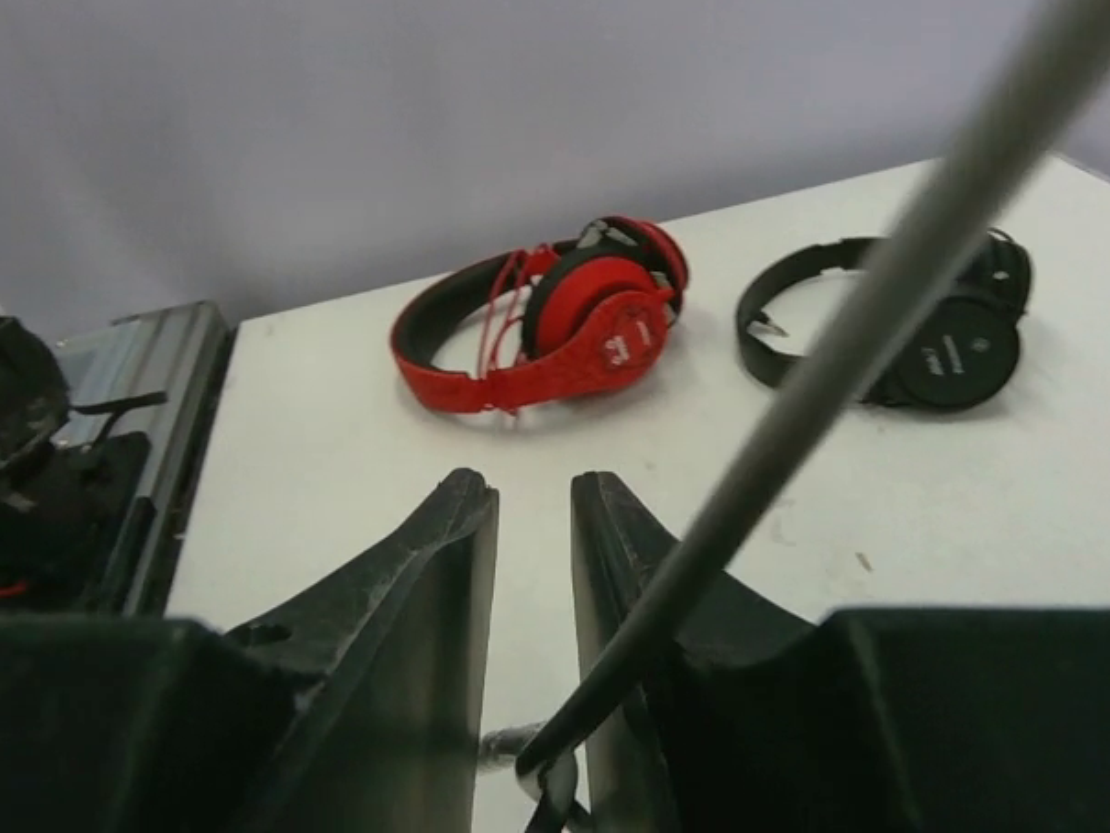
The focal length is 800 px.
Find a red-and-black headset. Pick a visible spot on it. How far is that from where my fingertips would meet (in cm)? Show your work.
Where the fingertips would meet: at (532, 489), depth ≈ 14.9 cm
Red-and-black headset: at (610, 277), depth ≈ 46.3 cm
Ahead = object depth - fingertip depth = 46.3 - 14.9 = 31.4 cm
Right of the fingertips ≈ 3.9 cm
Down from the fingertips ≈ -8.4 cm
Total distance = sqrt(ahead^2 + right^2 + down^2) = sqrt(31.4^2 + 3.9^2 + (-8.4)^2) = 32.7 cm
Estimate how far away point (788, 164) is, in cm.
71.6
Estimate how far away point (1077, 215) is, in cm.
58.4
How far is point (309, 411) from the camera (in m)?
0.546
